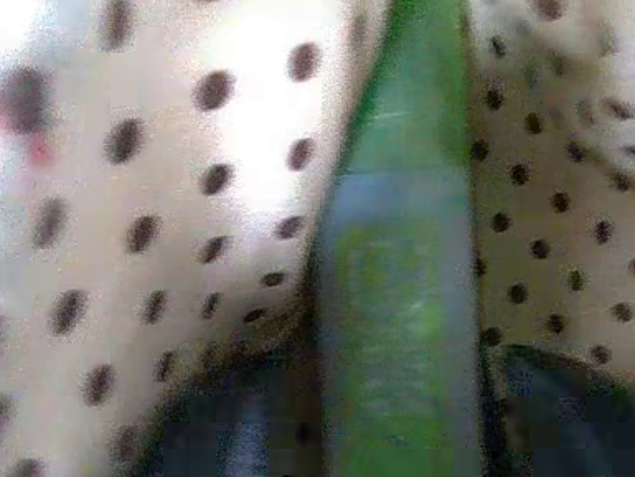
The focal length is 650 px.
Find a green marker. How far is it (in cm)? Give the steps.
Pixel: (401, 383)
Edge pixels: (318, 311), (473, 305)
Apparent size = √((473 − 318)² + (311 − 305)²) = 155 px
Actual size ≈ 2.2 cm
Depth = focal length × actual size ÷ apparent size = 650 × 2.2 ÷ 155 = 9.2 cm
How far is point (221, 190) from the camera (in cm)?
7.4
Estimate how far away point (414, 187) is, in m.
0.09
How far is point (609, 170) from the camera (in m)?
0.10
